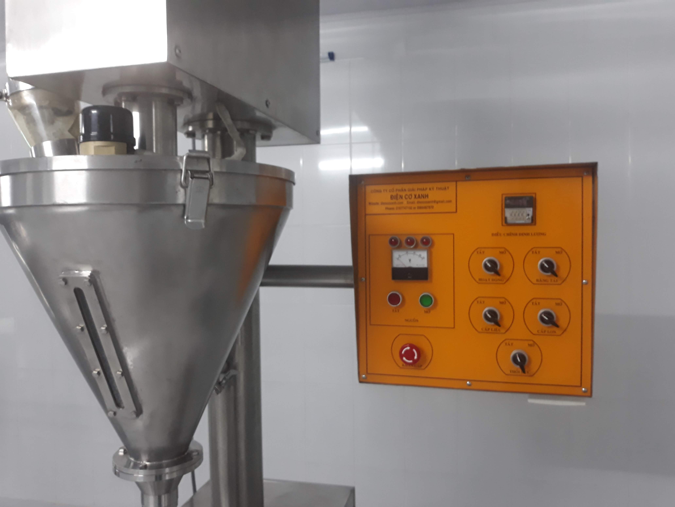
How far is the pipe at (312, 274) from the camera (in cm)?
113.1
